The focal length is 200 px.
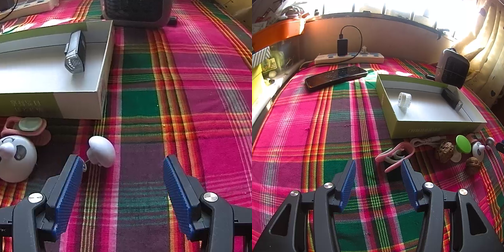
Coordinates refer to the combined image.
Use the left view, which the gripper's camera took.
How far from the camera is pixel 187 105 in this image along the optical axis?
189 millimetres

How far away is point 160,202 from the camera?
0.134 m

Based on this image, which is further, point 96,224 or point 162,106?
point 162,106

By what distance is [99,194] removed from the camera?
0.458 ft

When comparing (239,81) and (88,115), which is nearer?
(88,115)

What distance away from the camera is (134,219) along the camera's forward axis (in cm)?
12.7

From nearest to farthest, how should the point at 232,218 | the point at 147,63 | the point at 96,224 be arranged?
the point at 232,218, the point at 96,224, the point at 147,63

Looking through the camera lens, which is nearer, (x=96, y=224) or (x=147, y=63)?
(x=96, y=224)

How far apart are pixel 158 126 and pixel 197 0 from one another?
17.72 inches

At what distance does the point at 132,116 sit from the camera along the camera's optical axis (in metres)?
0.183

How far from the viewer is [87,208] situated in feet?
0.435

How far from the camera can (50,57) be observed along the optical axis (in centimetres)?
24.9

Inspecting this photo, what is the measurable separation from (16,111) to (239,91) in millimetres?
246

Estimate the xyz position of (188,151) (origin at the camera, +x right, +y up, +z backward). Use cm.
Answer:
(5.2, -2.2, -15.8)

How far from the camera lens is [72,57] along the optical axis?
0.670 ft

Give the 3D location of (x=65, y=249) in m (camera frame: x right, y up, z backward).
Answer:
(-0.041, -0.087, -0.113)

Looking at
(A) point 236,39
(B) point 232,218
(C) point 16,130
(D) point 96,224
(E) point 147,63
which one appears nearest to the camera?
(B) point 232,218

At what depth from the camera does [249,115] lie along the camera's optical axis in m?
0.178

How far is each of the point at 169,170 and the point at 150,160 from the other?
5.2 cm

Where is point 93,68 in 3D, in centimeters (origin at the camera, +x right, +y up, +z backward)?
(-3.9, 6.9, -22.7)

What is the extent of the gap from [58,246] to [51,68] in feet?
0.677

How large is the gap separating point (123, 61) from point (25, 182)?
180 millimetres

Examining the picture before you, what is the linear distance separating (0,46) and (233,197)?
1.231 feet
